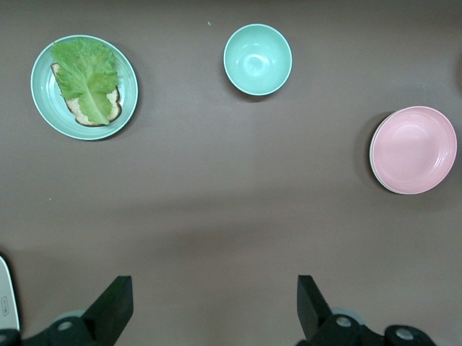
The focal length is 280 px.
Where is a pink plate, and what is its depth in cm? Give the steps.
Location: (413, 150)
Edges: (413, 107), (413, 194)
Apparent size = 194 - 107 = 87 px
True size ~ 19.7 cm
Depth = focal length * true size / apparent size = 280 * 19.7 / 87 = 63.4 cm
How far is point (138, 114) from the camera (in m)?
0.581
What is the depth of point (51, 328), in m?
0.103
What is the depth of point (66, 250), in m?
0.603
